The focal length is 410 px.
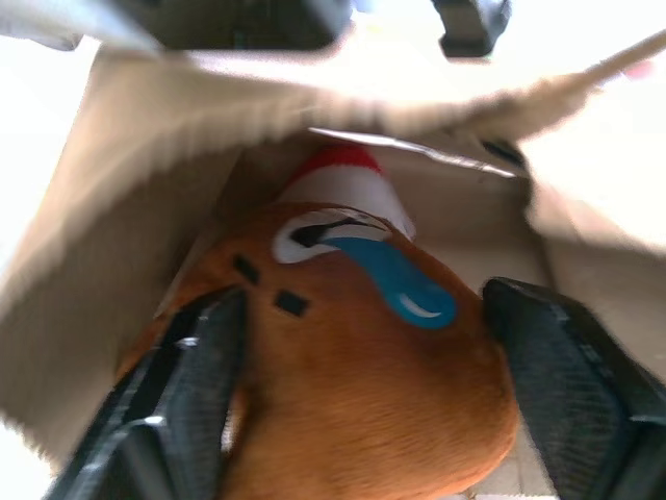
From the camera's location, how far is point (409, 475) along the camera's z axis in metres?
0.080

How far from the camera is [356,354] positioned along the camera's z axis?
92 millimetres

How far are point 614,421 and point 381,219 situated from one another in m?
0.086

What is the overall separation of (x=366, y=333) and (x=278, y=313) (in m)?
0.022

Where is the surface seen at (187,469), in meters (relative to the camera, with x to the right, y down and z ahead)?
(-0.023, 0.036, 0.066)

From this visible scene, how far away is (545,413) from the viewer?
0.252 ft

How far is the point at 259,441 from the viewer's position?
0.083 metres

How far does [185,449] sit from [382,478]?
0.038m

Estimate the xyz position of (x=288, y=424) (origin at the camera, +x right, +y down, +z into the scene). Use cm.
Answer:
(-0.8, 3.6, 8.4)

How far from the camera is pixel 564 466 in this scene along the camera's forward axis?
0.233 ft

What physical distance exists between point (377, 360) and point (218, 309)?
0.037 metres

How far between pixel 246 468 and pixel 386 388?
0.032 m

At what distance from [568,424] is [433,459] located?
26mm

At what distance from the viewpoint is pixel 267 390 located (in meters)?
0.091

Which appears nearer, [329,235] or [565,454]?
[565,454]

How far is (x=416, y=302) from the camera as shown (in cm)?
10.2

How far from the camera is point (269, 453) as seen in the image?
8.1cm

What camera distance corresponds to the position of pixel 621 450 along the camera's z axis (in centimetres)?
6.0

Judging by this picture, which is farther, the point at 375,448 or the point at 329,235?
the point at 329,235

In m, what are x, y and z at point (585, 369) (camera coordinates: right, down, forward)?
(0.042, 0.019, 0.066)
